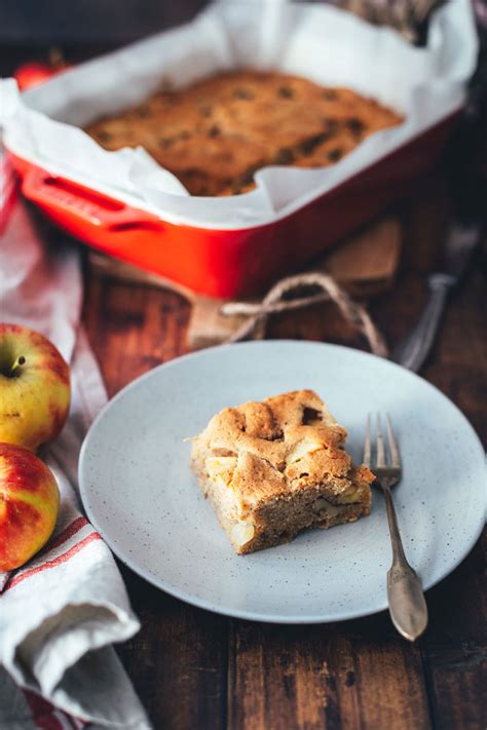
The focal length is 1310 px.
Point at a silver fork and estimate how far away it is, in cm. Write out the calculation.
Position in the image: (401, 567)
Endpoints: (378, 415), (413, 641)
Size in pixels = sqrt((413 - 378)^2 + (641 - 415)^2) = 229 px
Actual size ≈ 12.9 cm
Depth = focal length * actual size / size in pixels = 1310 * 12.9 / 229 = 73.8 cm
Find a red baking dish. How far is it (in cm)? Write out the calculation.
Position in the image: (238, 245)
Endpoints: (50, 218), (436, 159)
Size in pixels = sqrt((436 - 50)^2 + (218 - 159)^2) = 390 px
Actual size ≈ 28.6 cm
Depth = focal length * actual size / size in pixels = 1310 * 28.6 / 390 = 96.1 cm
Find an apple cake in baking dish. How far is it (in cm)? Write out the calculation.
Position in the image: (242, 128)
Endpoints: (95, 138), (400, 116)
Size in pixels = sqrt((400 - 95)^2 + (138 - 116)^2) = 306 px
Actual size ≈ 25.1 cm
Depth = focal length * actual size / size in pixels = 1310 * 25.1 / 306 = 107.5 cm
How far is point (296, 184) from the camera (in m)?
0.939
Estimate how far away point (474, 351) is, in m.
0.968
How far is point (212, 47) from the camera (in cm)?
115.3
